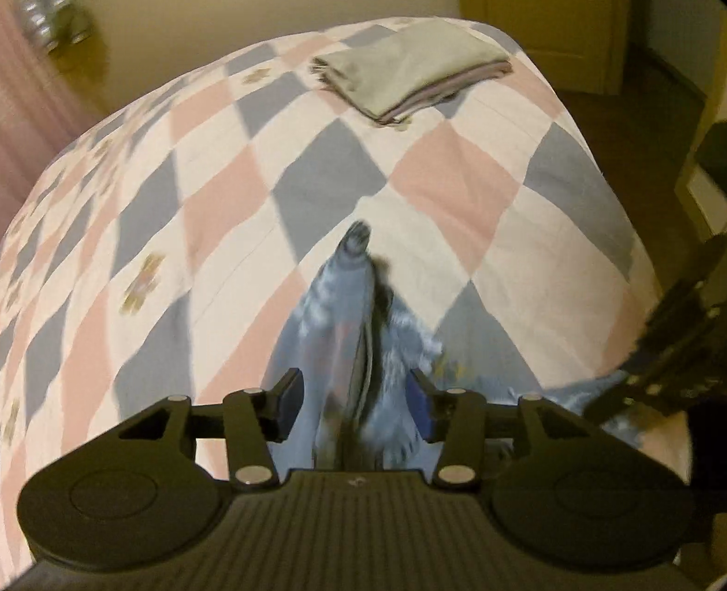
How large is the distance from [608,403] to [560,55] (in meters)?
1.68

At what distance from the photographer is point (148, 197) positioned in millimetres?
419

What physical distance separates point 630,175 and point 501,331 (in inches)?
51.04

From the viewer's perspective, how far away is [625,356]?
7.00 inches

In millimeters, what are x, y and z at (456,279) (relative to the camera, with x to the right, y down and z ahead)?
(65, -11, 234)

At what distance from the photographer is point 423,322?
218 mm

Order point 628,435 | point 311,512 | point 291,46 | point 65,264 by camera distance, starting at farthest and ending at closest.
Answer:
point 291,46
point 65,264
point 628,435
point 311,512

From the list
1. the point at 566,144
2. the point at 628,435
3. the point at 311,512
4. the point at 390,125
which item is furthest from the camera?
the point at 390,125

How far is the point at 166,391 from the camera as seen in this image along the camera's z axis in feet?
0.83

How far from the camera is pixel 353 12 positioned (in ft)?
3.98

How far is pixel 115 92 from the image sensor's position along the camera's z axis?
1.33 meters

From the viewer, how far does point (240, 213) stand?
343 mm

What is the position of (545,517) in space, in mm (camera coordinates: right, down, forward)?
(33, 40, 45)

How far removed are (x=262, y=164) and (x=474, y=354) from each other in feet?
1.06

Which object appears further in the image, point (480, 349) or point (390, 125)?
point (390, 125)

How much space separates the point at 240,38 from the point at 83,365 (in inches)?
67.76

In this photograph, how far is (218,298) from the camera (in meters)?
0.29

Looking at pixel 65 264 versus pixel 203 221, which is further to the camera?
pixel 65 264

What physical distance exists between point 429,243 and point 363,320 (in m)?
0.09

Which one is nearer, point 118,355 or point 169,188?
point 118,355

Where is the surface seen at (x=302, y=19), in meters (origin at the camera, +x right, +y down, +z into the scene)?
(-0.287, -1.332, 1.232)

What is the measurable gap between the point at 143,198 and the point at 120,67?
174.6 centimetres

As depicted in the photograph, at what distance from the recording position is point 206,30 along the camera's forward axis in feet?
3.95
